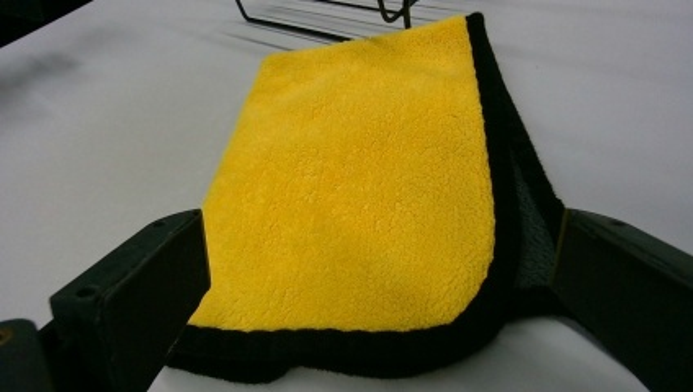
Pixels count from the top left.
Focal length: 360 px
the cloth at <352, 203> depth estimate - 7 inches.
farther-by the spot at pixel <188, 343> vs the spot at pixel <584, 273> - 3 inches.
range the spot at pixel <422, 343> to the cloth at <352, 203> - 3 inches.
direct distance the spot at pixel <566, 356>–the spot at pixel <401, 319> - 2 inches.
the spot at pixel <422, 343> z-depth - 5 inches.
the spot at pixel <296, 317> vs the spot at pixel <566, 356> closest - The spot at pixel <566, 356>.
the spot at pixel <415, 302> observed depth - 5 inches.
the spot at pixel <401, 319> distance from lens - 5 inches.
